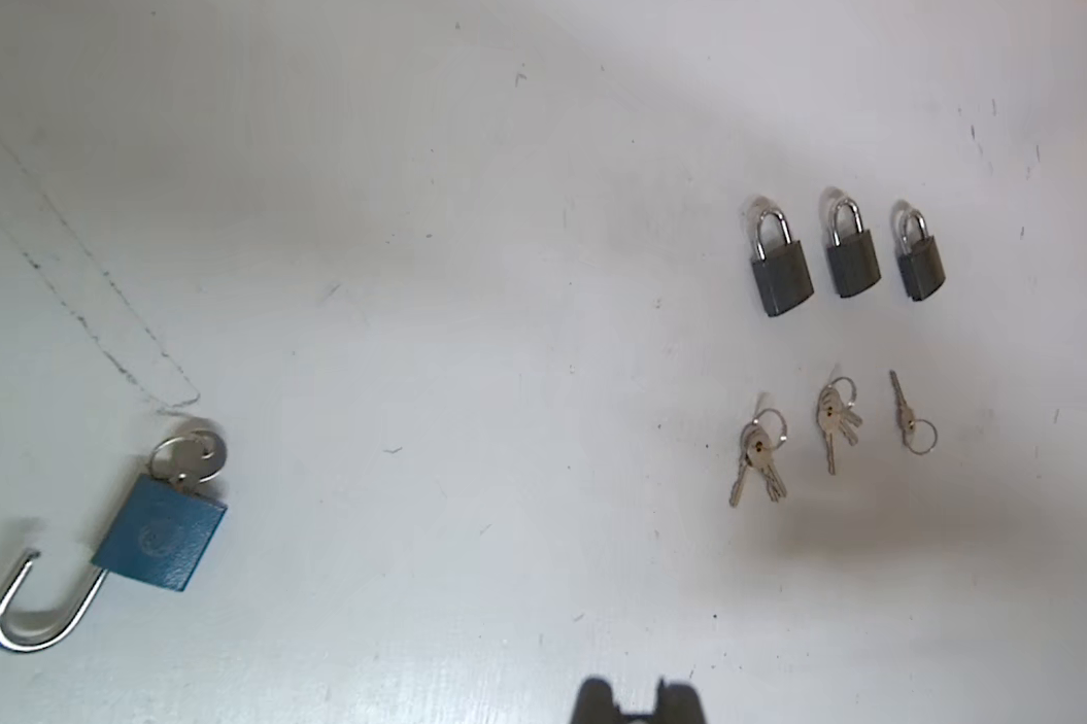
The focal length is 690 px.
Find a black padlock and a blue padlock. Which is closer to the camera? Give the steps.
Black padlock: at (785, 285), depth ~ 35.4 cm
Blue padlock: at (160, 529), depth ~ 19.6 cm
Depths: 19.6 < 35.4
Closer: blue padlock
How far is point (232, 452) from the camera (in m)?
0.216
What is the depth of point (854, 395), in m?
0.399
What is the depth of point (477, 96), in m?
0.267
